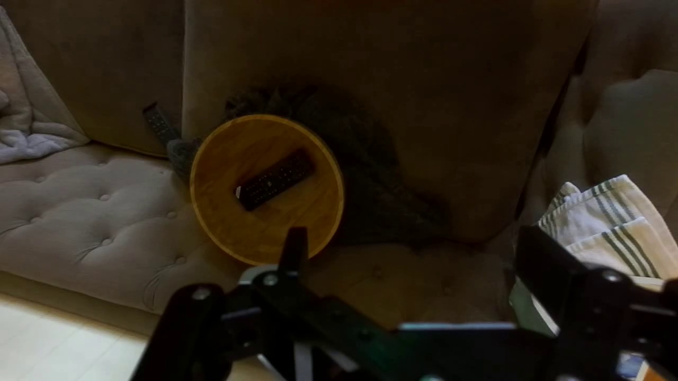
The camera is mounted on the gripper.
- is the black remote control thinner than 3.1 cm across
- no
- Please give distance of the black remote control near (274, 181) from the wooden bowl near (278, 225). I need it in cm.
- approx. 9.3 cm
